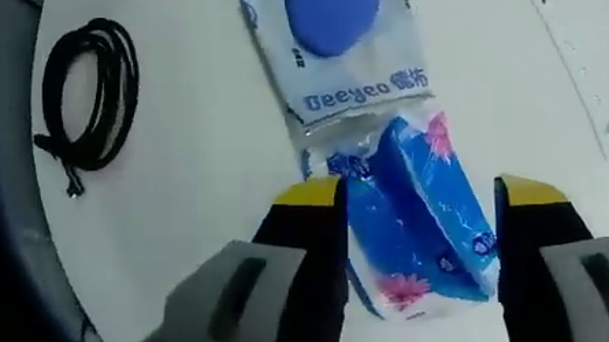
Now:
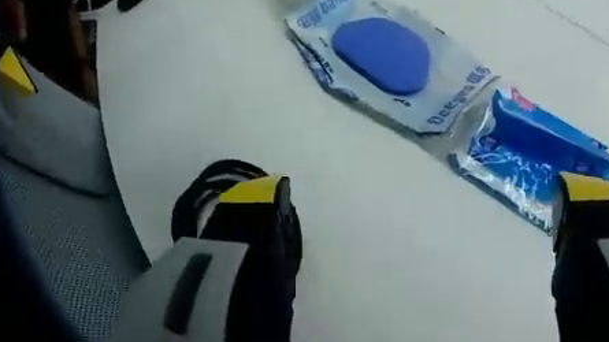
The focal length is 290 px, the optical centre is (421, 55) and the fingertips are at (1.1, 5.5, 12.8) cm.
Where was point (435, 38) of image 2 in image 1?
[394, 7]
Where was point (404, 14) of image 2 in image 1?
out of view
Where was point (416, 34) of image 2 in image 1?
out of view
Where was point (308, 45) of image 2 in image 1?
out of view
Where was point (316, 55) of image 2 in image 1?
out of view
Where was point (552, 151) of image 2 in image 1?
[423, 224]
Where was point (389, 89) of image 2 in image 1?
[297, 34]
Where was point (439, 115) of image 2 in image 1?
[321, 100]
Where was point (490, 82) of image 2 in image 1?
[415, 97]
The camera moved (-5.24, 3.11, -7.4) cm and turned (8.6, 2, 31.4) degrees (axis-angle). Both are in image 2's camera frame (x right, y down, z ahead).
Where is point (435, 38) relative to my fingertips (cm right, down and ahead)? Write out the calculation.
In image 1: (394, 7)
Lens distortion: small
Without the rotation = (394, 7) rotated by (-8.6, -2, -31.4) degrees = (375, 72)
Parallax in x = 375 - 435 = -60 px
Pixels from centre = 375 - 421 = -46 px
Depth = (focal length * move right - pixels from centre * move ahead) / parallax = (290 * (-5.24) - (-46) * (-7.4)) / (-60) = (-1519.6 - 340.4) / (-60) = -1860 / (-60) = 31.0 cm
Right of the camera = (x - centre x) * depth / focal length = (435 - 421) * 31.0 / 290 = 1.5 cm
Down from the camera = (y - centre y) * depth / focal length = (38 - 55) * 31.0 / 290 = -1.8 cm
Offset = (right, down, depth) - fingertips = (1.5, -1.8, 31.0) - (1.1, 5.5, 12.8) = (0.4, -7.3, 18.2) cm
If I closed now, would that point be between the fingertips? no
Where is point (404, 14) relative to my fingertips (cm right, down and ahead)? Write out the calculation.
In image 1: out of view, so can't triangulate
Depth by eye ≈ 32.7 cm
Right of the camera = (x - centre x) * depth / focal length = (404 - 421) * 32.7 / 290 = -1.9 cm
Down from the camera = (y - centre y) * depth / focal length = (14 - 55) * 32.7 / 290 = -4.6 cm
Offset = (right, down, depth) - fingertips = (-1.9, -4.6, 32.7) - (1.1, 5.5, 12.8) = (-3.0, -10.1, 19.9) cm
If I closed now, would that point be between the fingertips? no
